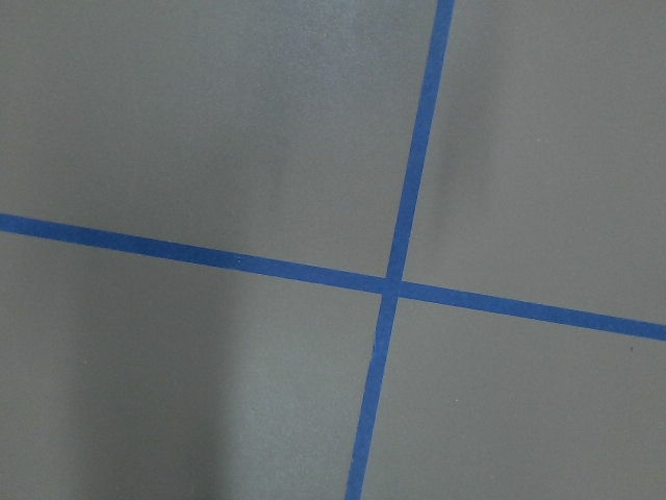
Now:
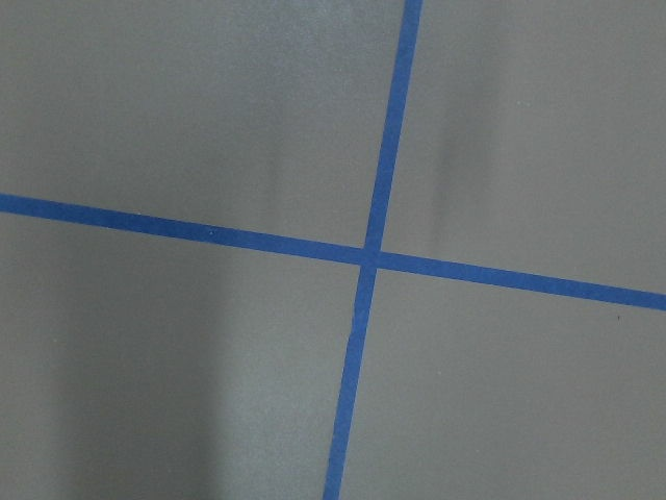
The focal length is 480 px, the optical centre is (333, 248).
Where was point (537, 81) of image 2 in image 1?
[557, 118]
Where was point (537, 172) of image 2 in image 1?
[555, 206]
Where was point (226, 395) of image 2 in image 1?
[248, 418]
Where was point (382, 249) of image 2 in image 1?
[403, 279]
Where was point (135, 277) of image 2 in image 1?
[163, 302]
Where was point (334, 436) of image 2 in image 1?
[352, 461]
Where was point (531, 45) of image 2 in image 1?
[552, 83]
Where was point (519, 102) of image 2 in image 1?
[539, 138]
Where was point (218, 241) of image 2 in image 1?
[244, 268]
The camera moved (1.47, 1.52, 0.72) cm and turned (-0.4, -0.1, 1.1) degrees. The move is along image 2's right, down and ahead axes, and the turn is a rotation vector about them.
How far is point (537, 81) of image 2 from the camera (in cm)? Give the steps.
Same point in image 1: (557, 118)
Lens distortion: small
Corrected for the turn = (557, 118) rotated by (0.4, 0.1, -1.1) degrees = (556, 110)
Parallax in y = 110 - 81 = 29 px
Pixels from centre = 110 - 248 = -138 px
Depth = (focal length * move down - pixels from centre * move ahead) / parallax = (480 * 1.52 - (-138) * 0.72) / 29 = (729.6 - (-99.36)) / 29 = 828.96 / 29 = 28.6 cm
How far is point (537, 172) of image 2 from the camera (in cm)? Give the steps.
Same point in image 1: (555, 206)
Lens distortion: small
Corrected for the turn = (555, 206) rotated by (0.4, 0.1, -1.1) degrees = (555, 198)
Parallax in y = 198 - 172 = 26 px
Pixels from centre = 198 - 248 = -50 px
Depth = (focal length * move down - pixels from centre * move ahead) / parallax = (480 * 1.52 - (-50) * 0.72) / 26 = (729.6 - (-36)) / 26 = 765.6 / 26 = 29.4 cm
